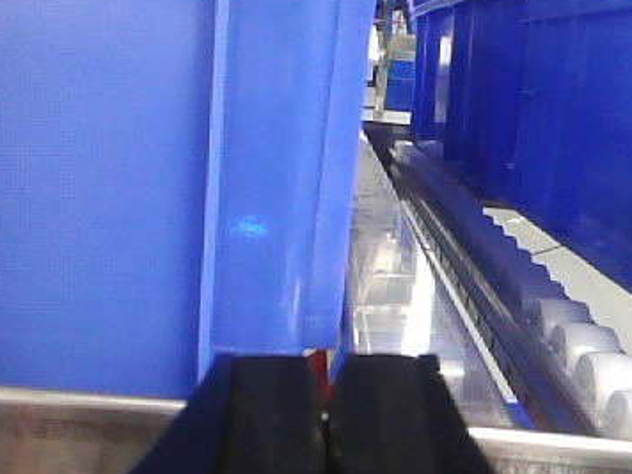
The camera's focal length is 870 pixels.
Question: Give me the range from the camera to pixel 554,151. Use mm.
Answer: Approx. 528 mm

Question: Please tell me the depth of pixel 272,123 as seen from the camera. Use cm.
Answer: Approx. 22.0 cm

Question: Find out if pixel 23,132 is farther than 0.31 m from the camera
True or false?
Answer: False

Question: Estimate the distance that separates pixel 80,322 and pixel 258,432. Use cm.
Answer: Approx. 14.8 cm

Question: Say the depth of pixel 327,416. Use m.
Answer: Approx. 0.098 m

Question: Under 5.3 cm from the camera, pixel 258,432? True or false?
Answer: False

